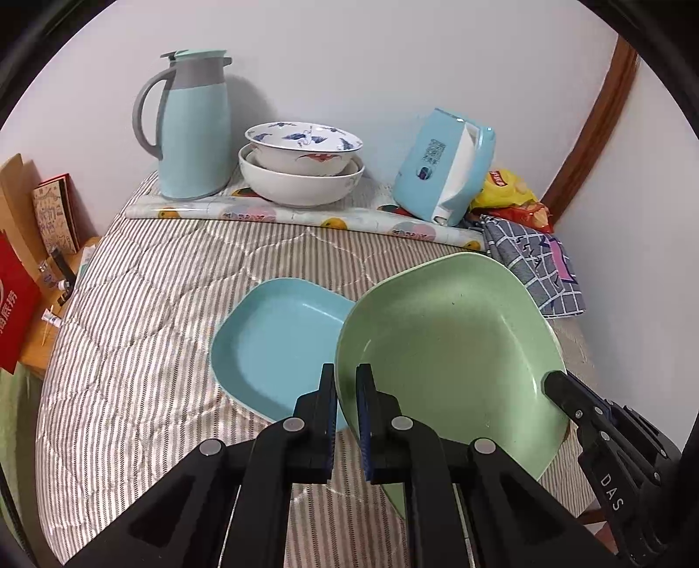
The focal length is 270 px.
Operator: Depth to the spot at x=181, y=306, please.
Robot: 0.253 m or so.
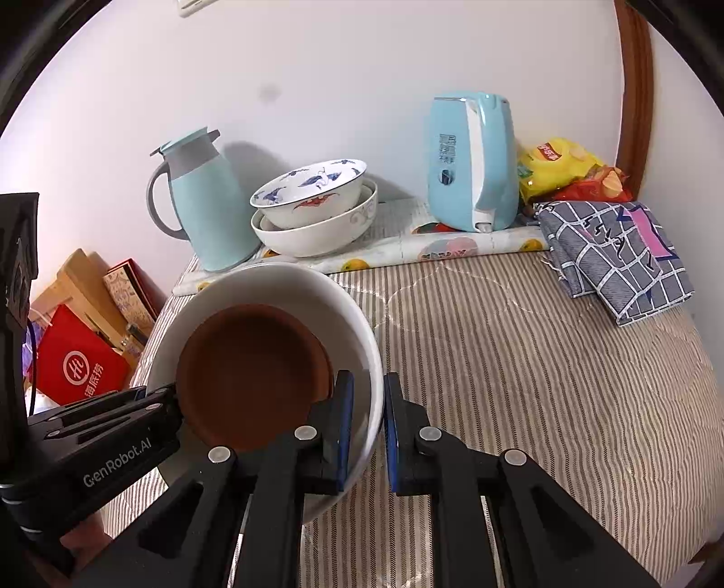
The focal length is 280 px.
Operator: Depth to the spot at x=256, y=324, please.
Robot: 0.126 m or so.
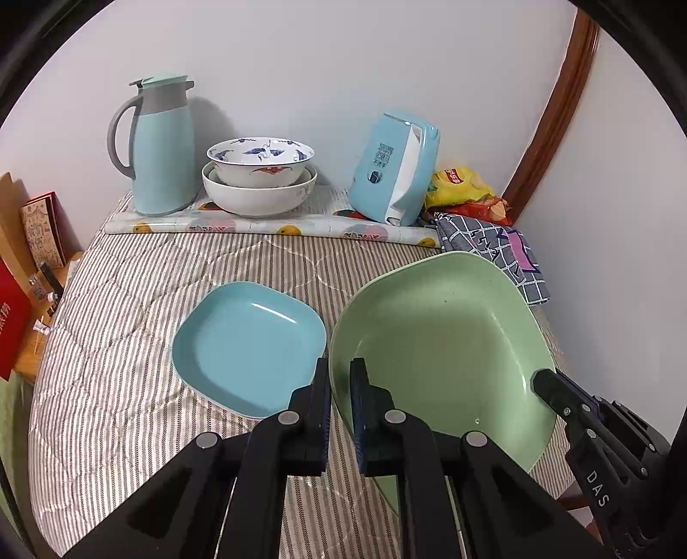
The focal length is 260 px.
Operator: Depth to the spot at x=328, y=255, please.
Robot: 0.393 m or so.
